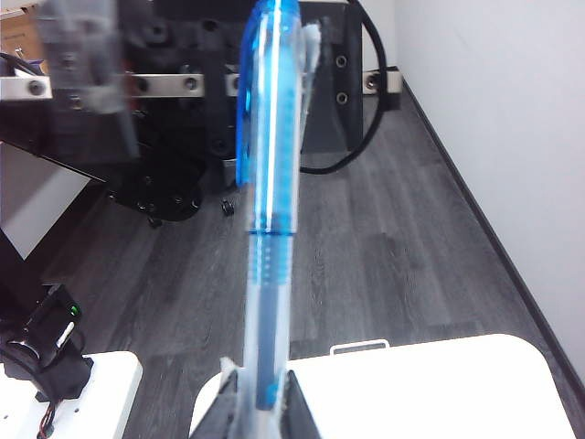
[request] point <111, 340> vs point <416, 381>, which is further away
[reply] point <111, 340>
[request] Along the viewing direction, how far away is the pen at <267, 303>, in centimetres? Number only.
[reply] 10.1
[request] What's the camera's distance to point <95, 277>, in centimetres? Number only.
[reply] 192.7
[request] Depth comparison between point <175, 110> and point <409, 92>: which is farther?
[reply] point <409, 92>
